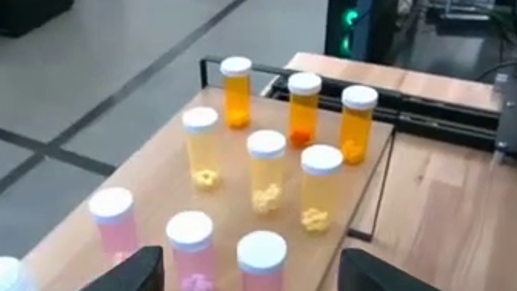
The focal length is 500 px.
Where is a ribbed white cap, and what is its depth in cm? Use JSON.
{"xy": [265, 142], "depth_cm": 34.9}
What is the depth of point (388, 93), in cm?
74.4
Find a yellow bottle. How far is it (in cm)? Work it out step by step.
Location: (360, 96)
Endpoints: (356, 164), (360, 87)
Size in pixels = √((360 - 356)² + (164 - 87)²) = 77 px
Physical size ≈ 6.5 cm
Depth = focal length × physical size / size in pixels = 500 × 6.5 / 77 = 42.2 cm
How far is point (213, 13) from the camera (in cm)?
325.3
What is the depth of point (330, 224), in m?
0.363
